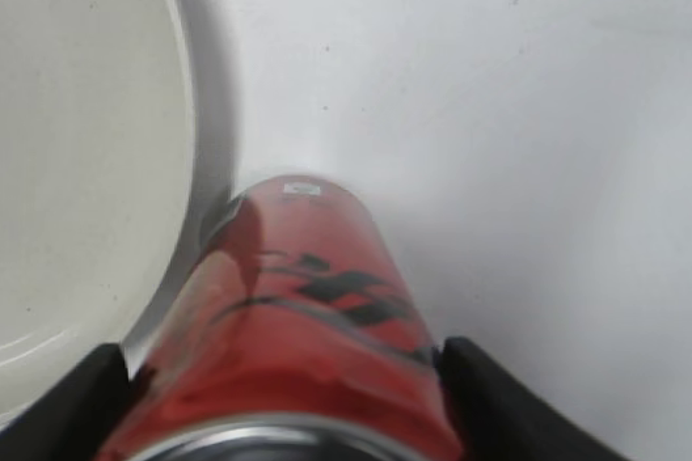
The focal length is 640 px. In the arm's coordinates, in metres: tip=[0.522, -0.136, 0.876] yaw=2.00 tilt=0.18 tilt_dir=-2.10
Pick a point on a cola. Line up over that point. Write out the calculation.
Cola: pixel (302, 329)
Going straight down, the gripper lands at: (285, 395)
Gap right in the image ≈ 0.005 m
Gap up in the image ≈ 0.024 m
Image right, in the arm's axes = (cos(yaw), sin(yaw)) = (cos(2.00), sin(2.00)) = (-0.416, 0.909)
Image up, in the arm's axes = (-sin(yaw), cos(yaw)) = (-0.909, -0.416)
Move = gap right × image right + gap up × image up = 0.005 × (-0.416, 0.909) + 0.024 × (-0.909, -0.416) = (-0.024, -0.005) m
Goal = tip + move = (0.522, -0.136) + (-0.024, -0.005) = (0.498, -0.141) m
Distance to move = √((-0.024)² + (-0.005)²) = 0.025 m
Lined up before the move (within 0.02 m)? 0.025 ≥ 0.02, so no
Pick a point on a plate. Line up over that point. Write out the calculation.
Plate: pixel (13, 168)
Going straight down, the gripper lands at: (285, 395)
Gap right in the image ≈ -0.093 m
Gap up in the image ≈ 0.029 m
Image right, in the arm's axes = (cos(yaw), sin(yaw)) = (cos(2.00), sin(2.00)) = (-0.416, 0.909)
Image up, in the arm's axes = (-sin(yaw), cos(yaw)) = (-0.909, -0.416)
Move = gap right × image right + gap up × image up = -0.093 × (-0.416, 0.909) + 0.029 × (-0.909, -0.416) = (0.012, -0.097) m
Goal = tip + move = (0.522, -0.136) + (0.012, -0.097) = (0.534, -0.233) m
Distance to move = √(0.012² + (-0.097)²) = 0.098 m
Lined up before the move (within 0.02 m)? 0.098 ≥ 0.02, so no
